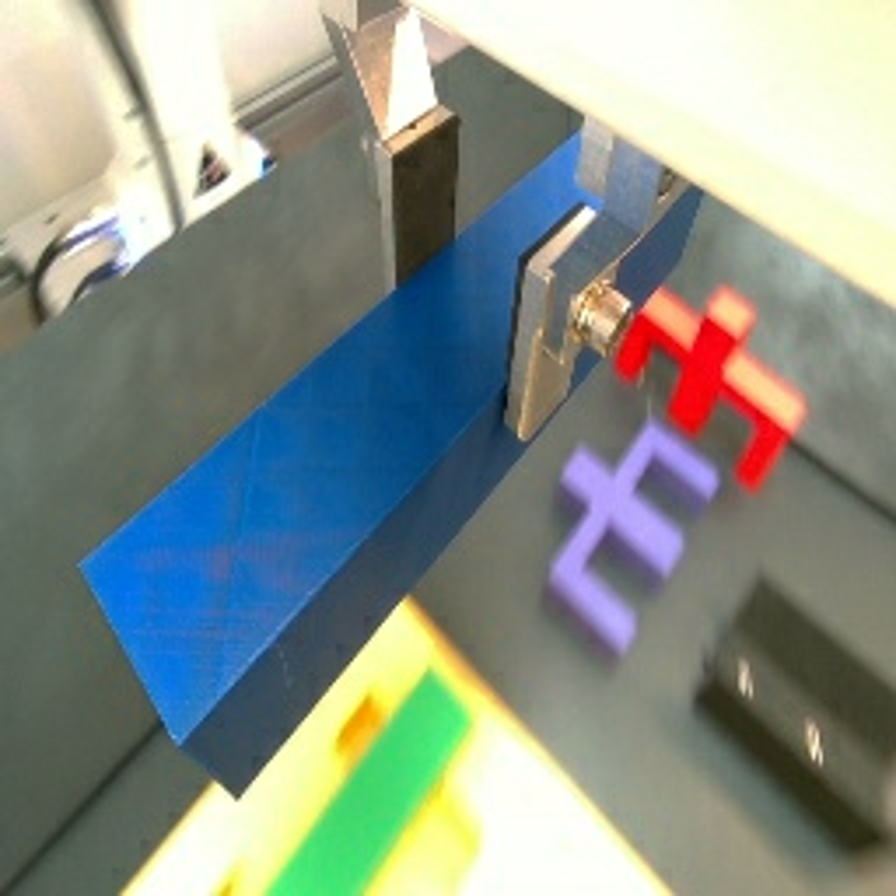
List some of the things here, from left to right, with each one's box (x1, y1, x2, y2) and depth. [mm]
1. green block: [270, 672, 472, 896], 308 mm
2. purple plastic part: [550, 420, 721, 658], 447 mm
3. red plastic part: [616, 287, 805, 490], 462 mm
4. black rectangular block: [696, 581, 896, 847], 391 mm

